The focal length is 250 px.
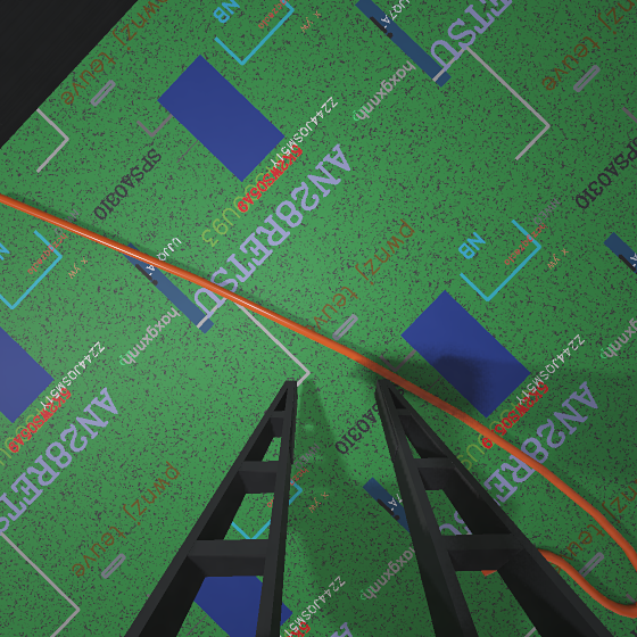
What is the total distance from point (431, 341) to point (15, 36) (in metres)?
0.554

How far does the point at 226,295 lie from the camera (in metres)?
0.141

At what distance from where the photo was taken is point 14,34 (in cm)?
28.2

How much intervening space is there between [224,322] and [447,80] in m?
0.193

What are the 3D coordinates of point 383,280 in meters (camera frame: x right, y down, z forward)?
(0.038, -0.022, 0.145)

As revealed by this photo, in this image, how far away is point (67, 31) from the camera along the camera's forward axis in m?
0.309

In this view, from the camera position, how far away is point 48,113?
0.482ft

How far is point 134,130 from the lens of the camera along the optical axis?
146mm

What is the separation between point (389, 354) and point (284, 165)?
0.417 feet

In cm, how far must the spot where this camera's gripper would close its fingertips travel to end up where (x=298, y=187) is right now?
11.6

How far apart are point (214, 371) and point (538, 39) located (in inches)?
10.65

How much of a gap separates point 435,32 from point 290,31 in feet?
0.276

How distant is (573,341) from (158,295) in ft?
0.806

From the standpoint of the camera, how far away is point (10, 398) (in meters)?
0.148

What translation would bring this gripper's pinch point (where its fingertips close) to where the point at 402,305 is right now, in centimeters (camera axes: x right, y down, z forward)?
(4.0, -4.3, 2.1)

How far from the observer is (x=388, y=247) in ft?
0.474

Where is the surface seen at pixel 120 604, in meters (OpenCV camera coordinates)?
(-0.120, 0.172, 0.148)

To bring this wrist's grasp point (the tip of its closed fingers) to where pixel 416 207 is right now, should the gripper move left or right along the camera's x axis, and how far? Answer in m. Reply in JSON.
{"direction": "right", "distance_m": 0.049}

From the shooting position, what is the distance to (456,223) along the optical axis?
144mm

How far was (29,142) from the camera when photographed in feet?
0.483

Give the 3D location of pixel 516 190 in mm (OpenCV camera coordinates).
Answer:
(116, -74, 143)
